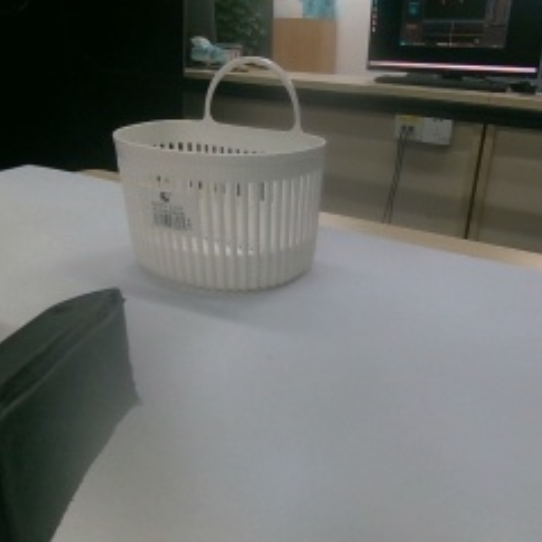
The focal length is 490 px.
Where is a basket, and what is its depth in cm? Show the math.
Location: (220, 179)
Edge pixels: (125, 194), (321, 161)
Apparent size = √((321 - 125)² + (194 - 161)²) = 199 px
True size ≈ 14.2 cm
Distance from the camera = focal length × true size / apparent size = 490 × 14.2 / 199 = 35.0 cm
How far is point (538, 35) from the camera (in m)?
1.558
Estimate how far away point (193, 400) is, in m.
0.250
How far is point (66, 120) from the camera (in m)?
1.071
